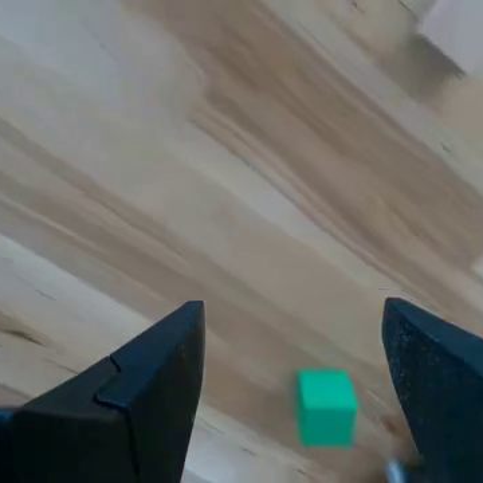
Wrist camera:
(1) To get to the small pale wooden block located at 466,26, does the green cube located at 328,404 need to travel up or down in the frame? Format: JSON
Solution: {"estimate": "up"}
(2) Which sideways direction, as seen in the image, moves the gripper toward the green cube located at 328,404? Format: JSON
Solution: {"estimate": "right"}
(3) Say right or left: where is the small pale wooden block located at 466,26 relative to the gripper jaws in the photo? Format: JSON
Solution: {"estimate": "right"}
(4) If the gripper moves 0.04 m straight forward, do its fingertips overshoot the position level with the green cube located at 328,404? Format: JSON
Solution: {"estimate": false}
